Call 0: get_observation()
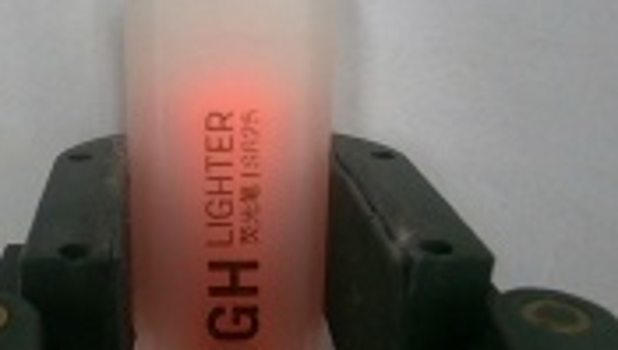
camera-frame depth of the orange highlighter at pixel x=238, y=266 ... 8.6 cm
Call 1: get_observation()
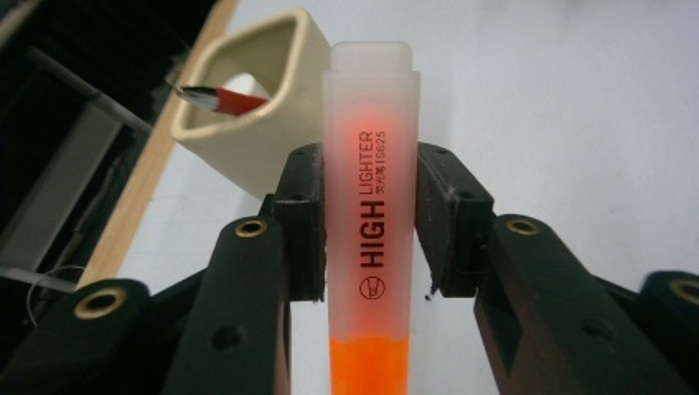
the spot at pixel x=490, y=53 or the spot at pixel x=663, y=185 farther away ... the spot at pixel x=490, y=53
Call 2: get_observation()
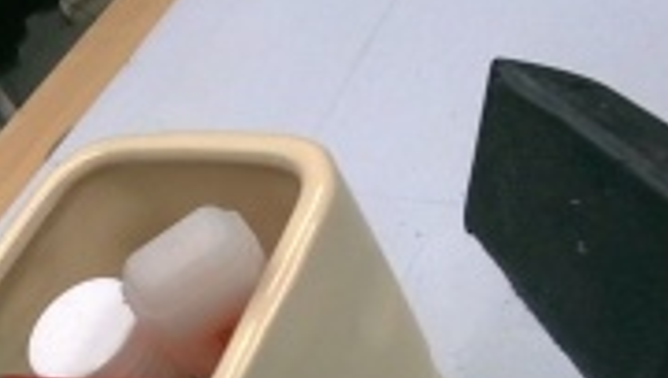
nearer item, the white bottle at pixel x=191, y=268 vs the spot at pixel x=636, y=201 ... the spot at pixel x=636, y=201
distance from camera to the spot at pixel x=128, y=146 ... 18.8 cm
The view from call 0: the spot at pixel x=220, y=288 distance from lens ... 8.6 cm
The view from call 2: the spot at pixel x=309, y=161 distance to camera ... 16.2 cm
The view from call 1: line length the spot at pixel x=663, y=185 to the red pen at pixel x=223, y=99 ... 21.6 cm
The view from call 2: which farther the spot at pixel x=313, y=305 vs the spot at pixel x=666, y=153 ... the spot at pixel x=313, y=305
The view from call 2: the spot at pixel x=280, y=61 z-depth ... 39.3 cm
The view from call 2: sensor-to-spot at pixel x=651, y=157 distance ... 8.9 cm
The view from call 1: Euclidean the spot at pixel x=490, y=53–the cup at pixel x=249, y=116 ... 19.1 cm
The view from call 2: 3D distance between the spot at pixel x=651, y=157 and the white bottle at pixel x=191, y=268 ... 7.4 cm
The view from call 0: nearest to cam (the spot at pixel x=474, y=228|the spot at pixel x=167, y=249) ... the spot at pixel x=167, y=249
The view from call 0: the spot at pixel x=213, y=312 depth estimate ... 8.6 cm
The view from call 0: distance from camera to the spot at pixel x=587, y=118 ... 11.3 cm
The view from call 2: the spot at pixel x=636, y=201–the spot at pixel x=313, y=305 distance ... 7.2 cm
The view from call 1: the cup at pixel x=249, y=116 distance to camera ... 16.7 cm
